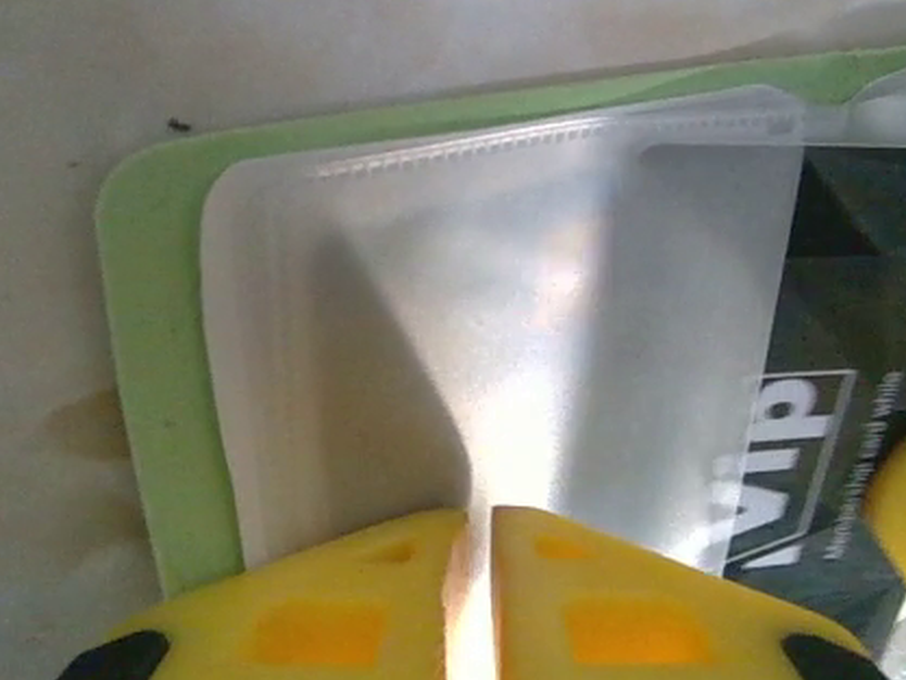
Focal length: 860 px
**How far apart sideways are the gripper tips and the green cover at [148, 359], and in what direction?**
2.6 centimeters left

